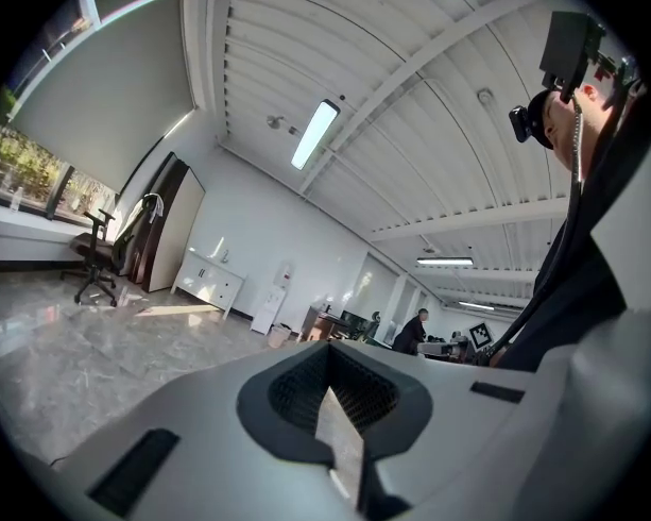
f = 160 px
I need the actual distance from the surface at 375,205 to the surface at 187,341, not the on-screen one. Use a full sentence.
The straight-line distance between the surface at 375,205 and the surface at 187,341 is 353 cm.
Nearer to camera: the surface at 375,205, or the surface at 421,191? Use a full sentence.
Measured from the camera, the closer of the surface at 375,205 and the surface at 421,191 is the surface at 421,191.
What's the distance from my viewpoint to the surface at 425,183? Use a full sentence.
The surface at 425,183 lies at roughly 191 cm from the camera.
